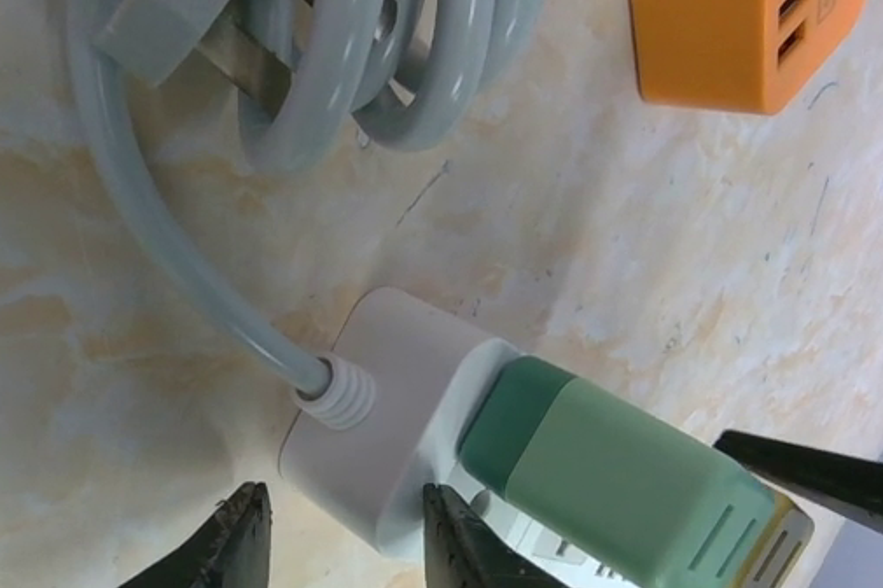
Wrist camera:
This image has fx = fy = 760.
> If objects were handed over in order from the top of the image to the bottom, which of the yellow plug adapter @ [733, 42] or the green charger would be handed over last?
the green charger
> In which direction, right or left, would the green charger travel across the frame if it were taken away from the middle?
right
